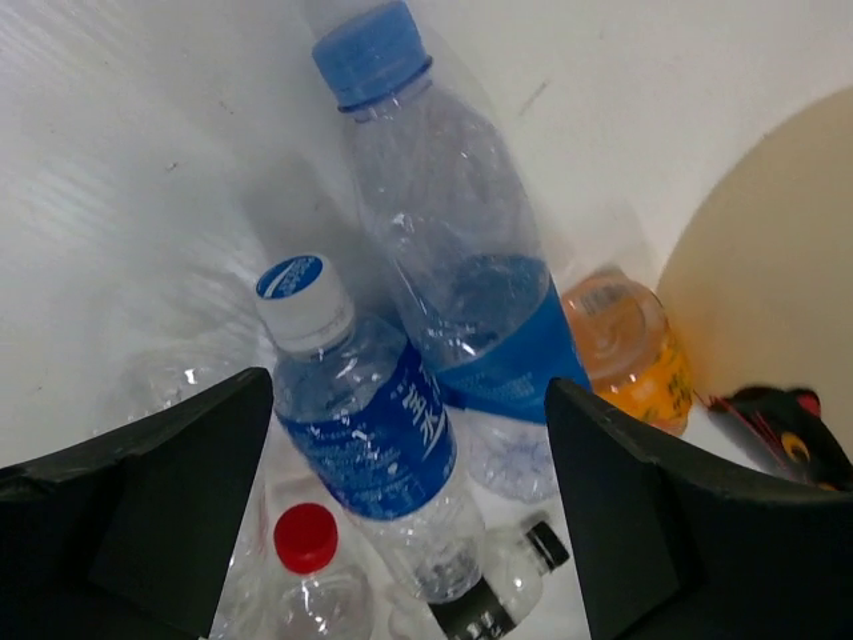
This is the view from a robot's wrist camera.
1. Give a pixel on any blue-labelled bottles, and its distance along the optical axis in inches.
(407, 534), 9.5 inches
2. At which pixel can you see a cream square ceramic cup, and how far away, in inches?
I can't see the cream square ceramic cup here.
